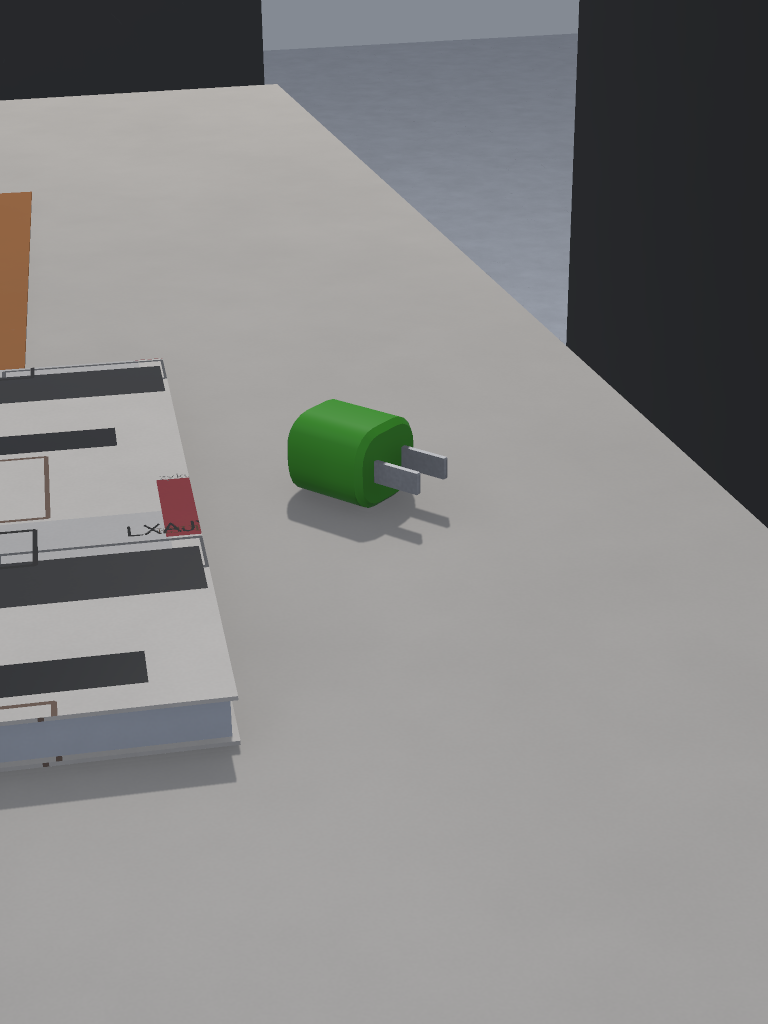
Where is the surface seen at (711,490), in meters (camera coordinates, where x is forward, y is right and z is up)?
(0.473, 0.093, 0.006)

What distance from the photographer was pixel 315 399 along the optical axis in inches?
21.27

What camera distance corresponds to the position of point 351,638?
0.40 metres

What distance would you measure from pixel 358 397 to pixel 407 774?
0.711ft

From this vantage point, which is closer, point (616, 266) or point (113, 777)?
point (113, 777)

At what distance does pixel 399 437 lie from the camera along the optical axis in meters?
0.46

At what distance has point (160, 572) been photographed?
0.40 meters

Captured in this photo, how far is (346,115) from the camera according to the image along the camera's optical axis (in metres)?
4.21

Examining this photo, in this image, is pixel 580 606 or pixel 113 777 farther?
pixel 580 606

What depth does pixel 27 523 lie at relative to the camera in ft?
1.40

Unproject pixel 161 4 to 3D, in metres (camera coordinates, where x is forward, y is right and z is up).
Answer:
(1.091, -0.145, 0.331)

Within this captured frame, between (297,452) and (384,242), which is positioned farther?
(384,242)

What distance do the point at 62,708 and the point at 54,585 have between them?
0.06 meters

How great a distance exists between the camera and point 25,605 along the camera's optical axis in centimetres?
38.6

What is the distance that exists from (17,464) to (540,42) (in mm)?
4952

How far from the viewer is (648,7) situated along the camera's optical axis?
3.167 ft

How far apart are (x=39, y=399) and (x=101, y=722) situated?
0.598ft
